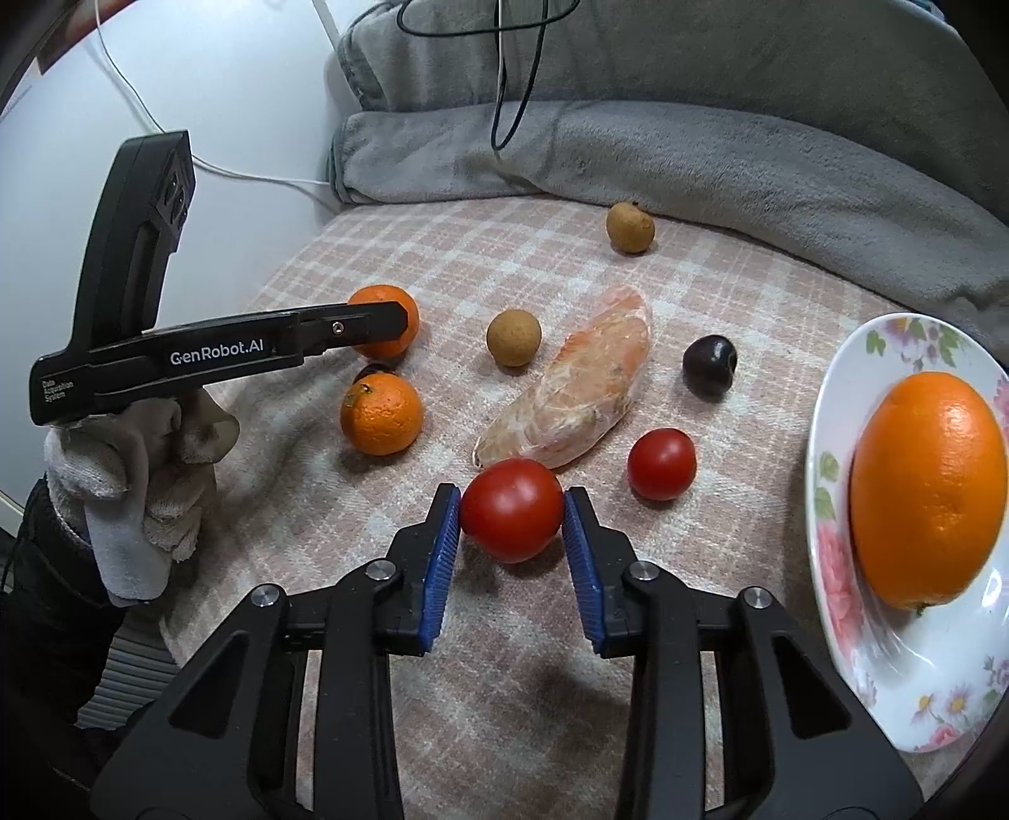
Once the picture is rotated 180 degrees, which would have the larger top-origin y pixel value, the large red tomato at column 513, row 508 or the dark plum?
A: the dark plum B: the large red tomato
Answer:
A
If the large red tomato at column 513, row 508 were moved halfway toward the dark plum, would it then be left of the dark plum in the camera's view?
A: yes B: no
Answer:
A
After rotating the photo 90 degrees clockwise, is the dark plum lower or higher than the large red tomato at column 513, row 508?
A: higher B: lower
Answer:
B
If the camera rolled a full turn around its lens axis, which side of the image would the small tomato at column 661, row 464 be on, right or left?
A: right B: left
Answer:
A
